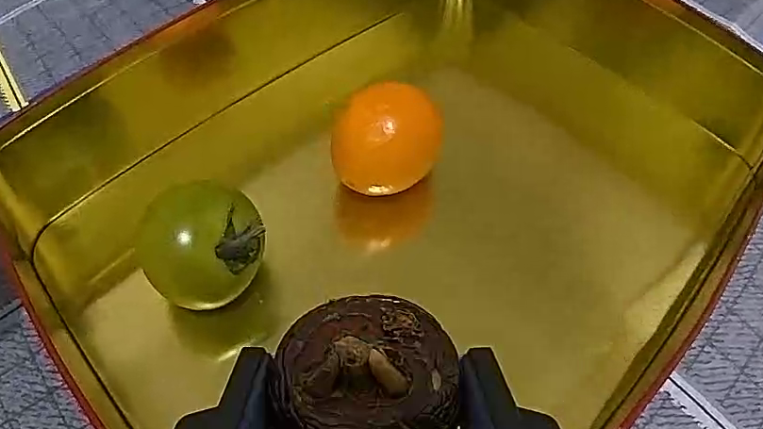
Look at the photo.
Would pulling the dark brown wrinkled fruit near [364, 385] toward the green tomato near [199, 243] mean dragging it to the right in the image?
no
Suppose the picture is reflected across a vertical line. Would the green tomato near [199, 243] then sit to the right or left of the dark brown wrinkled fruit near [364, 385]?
right
